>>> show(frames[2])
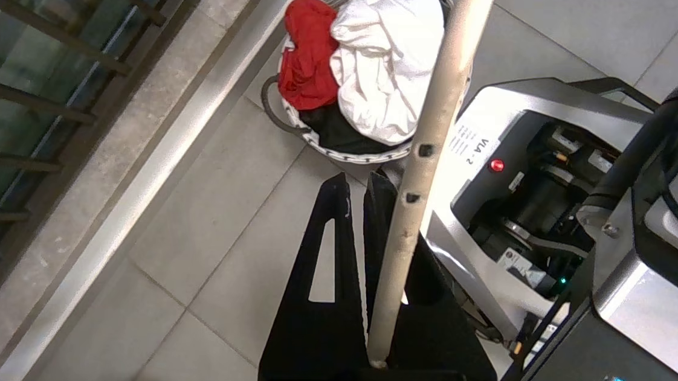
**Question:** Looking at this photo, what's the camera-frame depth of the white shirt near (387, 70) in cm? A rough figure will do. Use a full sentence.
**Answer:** The camera is separated from the white shirt near (387, 70) by 71 cm.

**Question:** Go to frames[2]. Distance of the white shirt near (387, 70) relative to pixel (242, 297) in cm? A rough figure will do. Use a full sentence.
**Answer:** From pixel (242, 297) to the white shirt near (387, 70) it is 76 cm.

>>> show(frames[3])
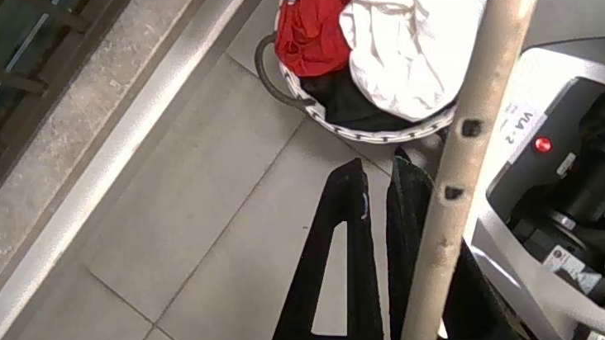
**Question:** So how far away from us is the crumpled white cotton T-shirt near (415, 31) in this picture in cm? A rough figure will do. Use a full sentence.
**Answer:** In this image, the depth of the crumpled white cotton T-shirt near (415, 31) is roughly 79 cm.

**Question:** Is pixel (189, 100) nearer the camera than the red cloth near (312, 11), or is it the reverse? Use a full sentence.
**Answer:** For pixel (189, 100) versus the red cloth near (312, 11), closer to the camera is the red cloth near (312, 11).

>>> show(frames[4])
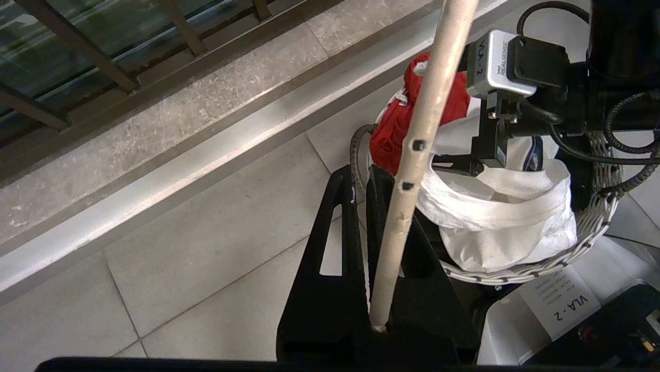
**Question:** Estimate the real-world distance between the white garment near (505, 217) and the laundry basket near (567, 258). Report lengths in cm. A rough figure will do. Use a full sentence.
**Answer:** In the real scene, the white garment near (505, 217) and the laundry basket near (567, 258) are separated by 17 cm, point to point.

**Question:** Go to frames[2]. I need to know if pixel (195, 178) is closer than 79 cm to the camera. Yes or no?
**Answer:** no

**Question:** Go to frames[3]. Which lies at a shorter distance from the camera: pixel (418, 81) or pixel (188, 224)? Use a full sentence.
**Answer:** Measured from the camera, the closer of pixel (418, 81) and pixel (188, 224) is pixel (418, 81).

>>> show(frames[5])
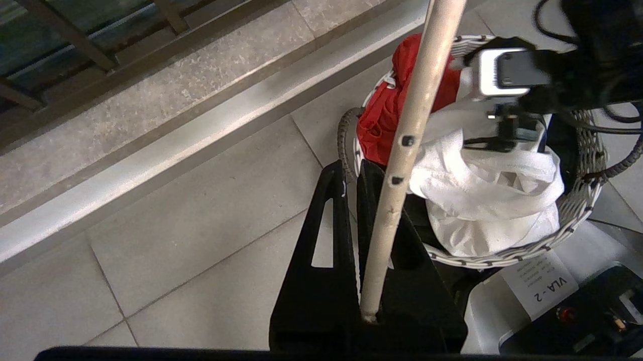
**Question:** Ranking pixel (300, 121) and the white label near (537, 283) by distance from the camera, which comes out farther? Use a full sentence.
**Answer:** Measured from the camera, the farther of pixel (300, 121) and the white label near (537, 283) is pixel (300, 121).

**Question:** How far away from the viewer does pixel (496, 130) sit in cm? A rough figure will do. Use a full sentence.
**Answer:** From where the picture was taken, pixel (496, 130) is about 40 cm away.

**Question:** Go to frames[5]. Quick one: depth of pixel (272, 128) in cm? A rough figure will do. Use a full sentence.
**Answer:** In camera coordinates, pixel (272, 128) has a depth of 85 cm.

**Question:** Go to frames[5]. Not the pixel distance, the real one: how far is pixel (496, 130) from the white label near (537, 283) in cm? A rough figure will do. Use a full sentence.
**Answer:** The actual distance between pixel (496, 130) and the white label near (537, 283) is close to 31 cm.

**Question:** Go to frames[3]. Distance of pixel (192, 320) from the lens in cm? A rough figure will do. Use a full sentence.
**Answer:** The range from the camera to pixel (192, 320) is 124 cm.

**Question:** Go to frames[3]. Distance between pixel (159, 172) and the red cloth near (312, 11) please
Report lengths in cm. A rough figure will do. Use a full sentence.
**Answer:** Pixel (159, 172) and the red cloth near (312, 11) are 58 cm apart.

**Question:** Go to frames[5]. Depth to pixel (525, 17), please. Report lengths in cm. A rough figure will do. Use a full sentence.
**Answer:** Pixel (525, 17) lies at roughly 89 cm from the camera.

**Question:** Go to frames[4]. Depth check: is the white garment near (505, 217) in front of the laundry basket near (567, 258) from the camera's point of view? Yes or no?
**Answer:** yes

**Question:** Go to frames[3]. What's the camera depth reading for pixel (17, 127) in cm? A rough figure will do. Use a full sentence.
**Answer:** Pixel (17, 127) has a depth from the camera of 95 cm.

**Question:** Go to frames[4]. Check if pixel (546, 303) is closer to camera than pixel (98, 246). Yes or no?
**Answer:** yes

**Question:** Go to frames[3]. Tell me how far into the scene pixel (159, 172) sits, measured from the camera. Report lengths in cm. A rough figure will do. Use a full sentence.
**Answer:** The photo places pixel (159, 172) at a depth of 124 cm.

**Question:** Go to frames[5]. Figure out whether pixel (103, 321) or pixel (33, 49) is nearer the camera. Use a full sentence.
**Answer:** Looking at pixel (33, 49) and pixel (103, 321), what sits nearer the lens is pixel (33, 49).

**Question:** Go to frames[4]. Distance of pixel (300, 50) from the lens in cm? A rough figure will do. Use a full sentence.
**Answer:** Pixel (300, 50) is at a depth of 63 cm.

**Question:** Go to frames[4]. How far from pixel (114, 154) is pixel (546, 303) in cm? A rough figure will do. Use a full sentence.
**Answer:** Between pixel (546, 303) and pixel (114, 154), the distance is 78 cm.

